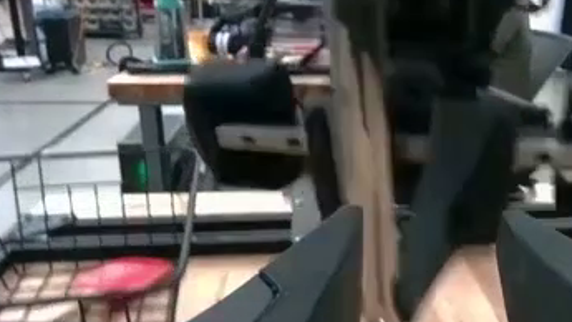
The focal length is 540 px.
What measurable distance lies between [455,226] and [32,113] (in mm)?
4339

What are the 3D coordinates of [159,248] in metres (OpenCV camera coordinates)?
(-0.139, 0.098, 0.649)

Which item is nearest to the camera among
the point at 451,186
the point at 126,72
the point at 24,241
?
the point at 451,186

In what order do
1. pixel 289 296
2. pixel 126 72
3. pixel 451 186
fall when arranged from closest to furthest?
pixel 289 296, pixel 451 186, pixel 126 72

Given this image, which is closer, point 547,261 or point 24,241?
point 547,261

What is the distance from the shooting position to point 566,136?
192 millimetres

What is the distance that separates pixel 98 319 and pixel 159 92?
3.879 ft

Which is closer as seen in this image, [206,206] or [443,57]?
[443,57]

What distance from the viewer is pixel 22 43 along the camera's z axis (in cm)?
502.0

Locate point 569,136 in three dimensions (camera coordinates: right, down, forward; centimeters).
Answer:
(10.9, -0.9, 19.1)

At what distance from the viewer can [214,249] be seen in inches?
25.72

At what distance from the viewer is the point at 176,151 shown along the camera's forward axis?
1915 millimetres

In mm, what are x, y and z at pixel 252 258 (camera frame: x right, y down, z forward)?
(-35, 112, 644)

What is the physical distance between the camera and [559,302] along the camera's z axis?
0.070 m

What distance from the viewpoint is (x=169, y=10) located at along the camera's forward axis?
5.940 ft

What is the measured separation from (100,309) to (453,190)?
47.1cm

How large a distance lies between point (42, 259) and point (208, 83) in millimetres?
500

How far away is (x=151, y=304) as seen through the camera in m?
0.561

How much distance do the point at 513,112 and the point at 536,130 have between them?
0.022m

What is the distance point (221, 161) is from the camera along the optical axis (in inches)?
9.75

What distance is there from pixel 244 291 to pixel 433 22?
0.522 ft

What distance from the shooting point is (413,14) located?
20.2 cm

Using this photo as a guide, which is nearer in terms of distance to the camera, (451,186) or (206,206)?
(451,186)
